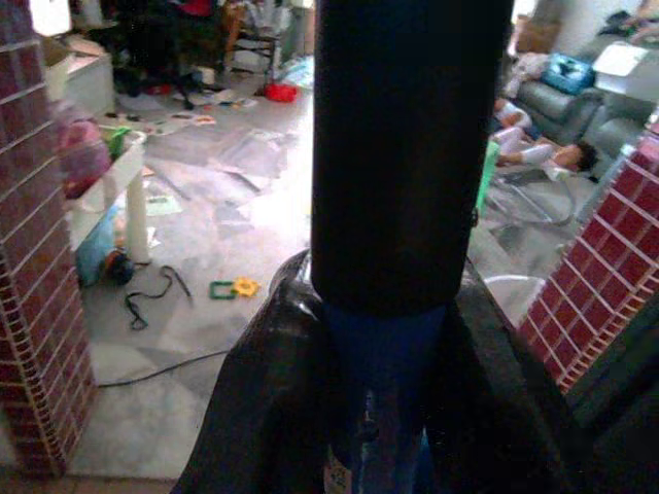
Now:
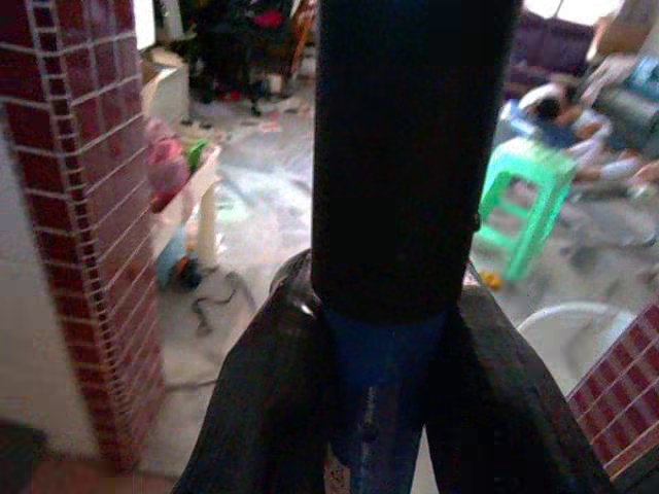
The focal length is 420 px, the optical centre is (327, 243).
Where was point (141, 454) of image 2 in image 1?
[70, 456]
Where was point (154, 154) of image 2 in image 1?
[67, 136]
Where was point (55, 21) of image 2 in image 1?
out of view
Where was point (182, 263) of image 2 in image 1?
[111, 258]
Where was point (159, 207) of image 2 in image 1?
[76, 193]
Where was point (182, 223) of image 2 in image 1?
[105, 212]
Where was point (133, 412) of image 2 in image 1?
[56, 411]
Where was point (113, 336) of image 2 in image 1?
[25, 326]
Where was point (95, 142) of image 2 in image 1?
out of view
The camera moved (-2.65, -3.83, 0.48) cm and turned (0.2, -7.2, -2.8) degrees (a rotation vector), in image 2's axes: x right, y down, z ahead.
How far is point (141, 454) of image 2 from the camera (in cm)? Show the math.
In image 1: (70, 456)
Lens distortion: small
Corrected for the turn = (70, 456) rotated by (-0.2, 7.2, 2.8) degrees = (128, 433)
Shift in y = 433 - 454 = -21 px
Pixels from centre = 433 - 243 = 190 px
Depth = (focal length * move down - pixels from centre * move ahead) / shift = (420 * (-3.83) - 190 * 0.48) / (-21) = (-1608.6 - 91.2) / (-21) = -1699.8 / (-21) = 80.9 cm
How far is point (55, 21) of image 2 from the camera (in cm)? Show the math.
In image 1: out of view, so can't triangulate
Depth by eye ≈ 36.1 cm
